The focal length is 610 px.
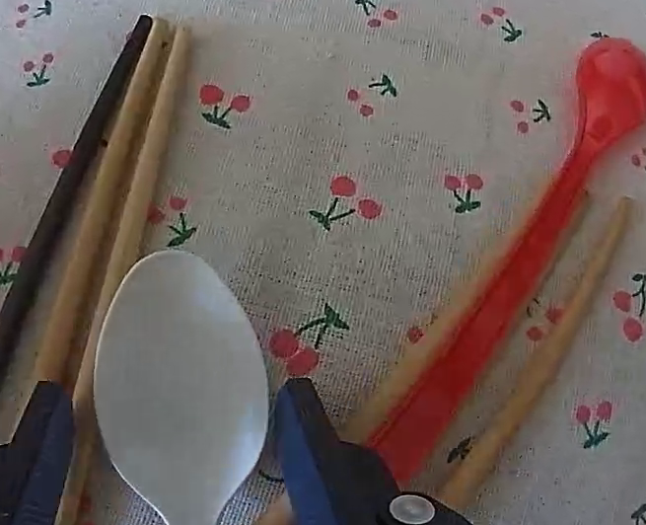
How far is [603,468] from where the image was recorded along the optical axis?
0.131 m

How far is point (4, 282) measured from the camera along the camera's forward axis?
0.134m

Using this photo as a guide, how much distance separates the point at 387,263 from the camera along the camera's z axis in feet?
0.469

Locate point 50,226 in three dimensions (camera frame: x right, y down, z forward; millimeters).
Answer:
(-65, -9, 136)

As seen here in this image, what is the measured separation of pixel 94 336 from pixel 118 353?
0.011m

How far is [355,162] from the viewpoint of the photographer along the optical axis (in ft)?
0.494

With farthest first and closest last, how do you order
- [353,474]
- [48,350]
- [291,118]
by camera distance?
[291,118], [48,350], [353,474]

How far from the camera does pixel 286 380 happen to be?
133 mm

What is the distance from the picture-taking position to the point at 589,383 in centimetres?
13.7

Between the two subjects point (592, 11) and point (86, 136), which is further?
point (592, 11)

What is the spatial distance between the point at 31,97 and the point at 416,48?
10.9cm

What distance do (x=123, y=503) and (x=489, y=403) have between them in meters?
0.084

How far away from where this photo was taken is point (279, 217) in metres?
0.145

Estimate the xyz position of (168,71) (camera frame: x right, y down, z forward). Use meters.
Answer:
(-0.039, -0.050, 0.151)

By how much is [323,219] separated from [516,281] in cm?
4.8

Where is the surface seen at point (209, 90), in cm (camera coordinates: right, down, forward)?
(-2.9, -4.5, 15.4)

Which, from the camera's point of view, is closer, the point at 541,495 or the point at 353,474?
the point at 353,474

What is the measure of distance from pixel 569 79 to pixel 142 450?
15.0 cm

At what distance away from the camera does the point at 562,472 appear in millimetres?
130

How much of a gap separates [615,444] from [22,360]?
0.144 metres

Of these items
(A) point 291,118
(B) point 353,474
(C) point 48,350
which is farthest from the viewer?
(A) point 291,118

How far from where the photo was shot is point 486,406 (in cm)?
13.3

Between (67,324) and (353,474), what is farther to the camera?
(67,324)
